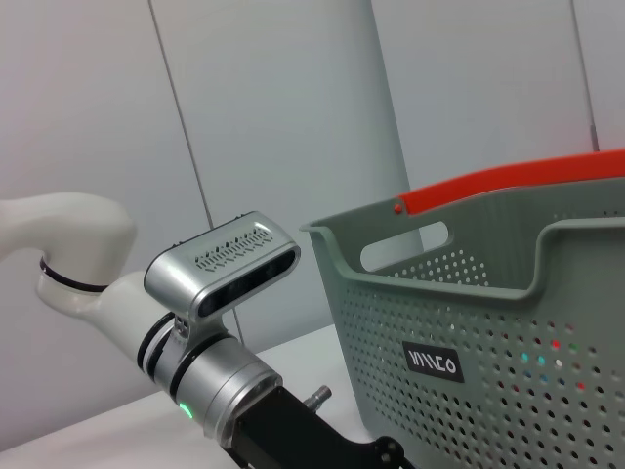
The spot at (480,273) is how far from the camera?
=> 62.9 cm
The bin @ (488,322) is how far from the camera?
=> 33.8 cm
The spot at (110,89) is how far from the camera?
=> 81.3 cm
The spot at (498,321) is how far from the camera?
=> 33.2 cm
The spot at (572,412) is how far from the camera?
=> 30.8 cm
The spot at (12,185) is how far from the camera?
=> 76.9 cm
